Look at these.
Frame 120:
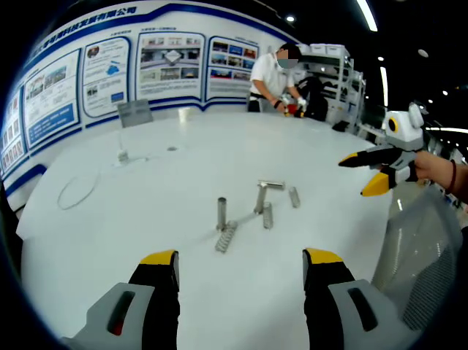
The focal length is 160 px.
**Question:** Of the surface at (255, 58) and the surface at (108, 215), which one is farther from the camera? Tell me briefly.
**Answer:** the surface at (255, 58)

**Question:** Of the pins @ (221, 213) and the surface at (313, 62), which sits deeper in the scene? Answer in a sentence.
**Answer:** The surface at (313, 62) is further.

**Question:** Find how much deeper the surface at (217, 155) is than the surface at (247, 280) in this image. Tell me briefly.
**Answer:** 0.292 metres more distance.

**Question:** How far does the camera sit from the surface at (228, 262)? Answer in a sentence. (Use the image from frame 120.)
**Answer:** I'd estimate 0.182 metres.

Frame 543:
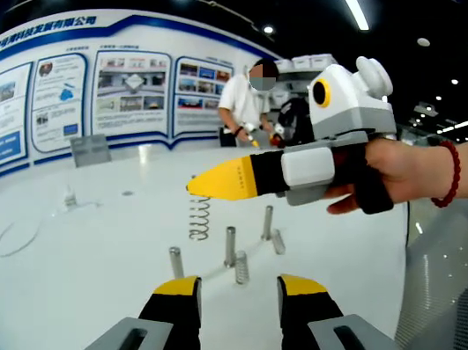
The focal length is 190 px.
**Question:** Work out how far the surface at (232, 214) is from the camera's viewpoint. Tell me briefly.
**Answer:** Close to 0.373 metres.

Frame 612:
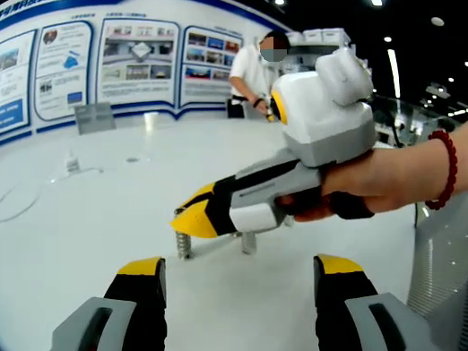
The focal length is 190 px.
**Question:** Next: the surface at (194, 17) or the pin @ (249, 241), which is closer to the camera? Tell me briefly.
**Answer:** The pin @ (249, 241), by the look of it.

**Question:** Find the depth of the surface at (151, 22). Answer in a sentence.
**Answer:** I'd estimate 1.497 metres.

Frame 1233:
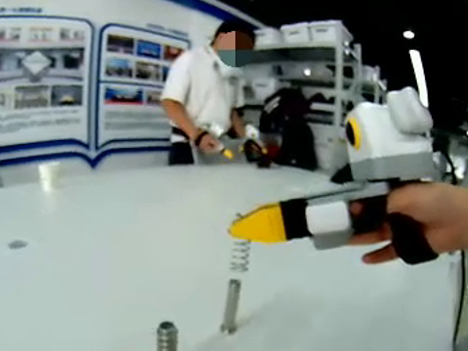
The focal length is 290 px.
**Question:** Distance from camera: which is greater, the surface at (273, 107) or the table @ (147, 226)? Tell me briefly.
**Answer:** The surface at (273, 107), by depth.

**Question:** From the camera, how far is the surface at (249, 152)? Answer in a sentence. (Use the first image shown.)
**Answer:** It's roughly 0.493 metres from the lens.

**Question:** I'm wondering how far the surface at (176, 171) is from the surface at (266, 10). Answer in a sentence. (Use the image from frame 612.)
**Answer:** That's roughly 3.506 metres.

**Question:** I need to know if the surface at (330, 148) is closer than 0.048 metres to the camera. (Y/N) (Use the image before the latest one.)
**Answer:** N

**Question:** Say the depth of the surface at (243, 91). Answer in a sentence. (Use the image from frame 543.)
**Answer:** That's 1.518 metres.

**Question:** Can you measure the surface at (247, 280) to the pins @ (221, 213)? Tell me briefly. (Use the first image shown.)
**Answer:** About 0.096 metres apart.

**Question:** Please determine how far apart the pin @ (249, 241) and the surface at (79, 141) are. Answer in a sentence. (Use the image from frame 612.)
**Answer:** They're about 0.847 metres apart.

